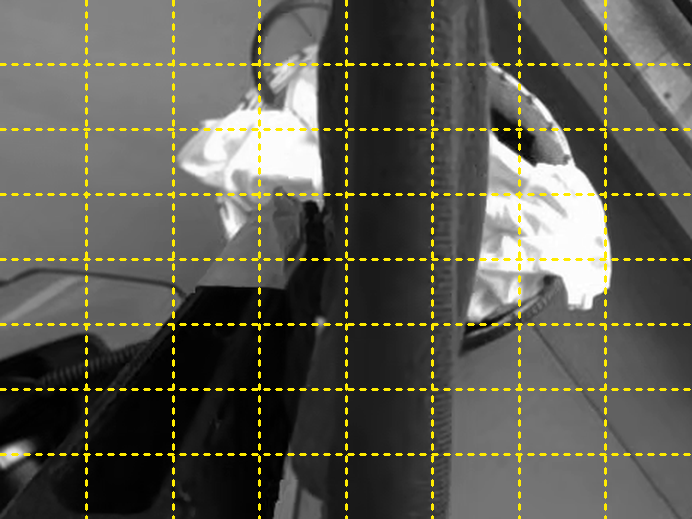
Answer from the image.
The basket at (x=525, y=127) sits 1.01 metres from the camera.
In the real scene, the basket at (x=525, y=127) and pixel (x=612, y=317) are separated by 0.33 metres, point to point.
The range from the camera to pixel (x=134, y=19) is 1.45 metres.
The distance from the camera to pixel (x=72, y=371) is 1.10 metres.
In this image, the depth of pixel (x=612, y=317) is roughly 1.21 metres.
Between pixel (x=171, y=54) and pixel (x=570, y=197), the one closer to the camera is pixel (x=570, y=197).
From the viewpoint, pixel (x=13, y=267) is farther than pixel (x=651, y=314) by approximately 0.18 metres.
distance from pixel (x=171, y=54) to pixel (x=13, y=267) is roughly 0.36 metres
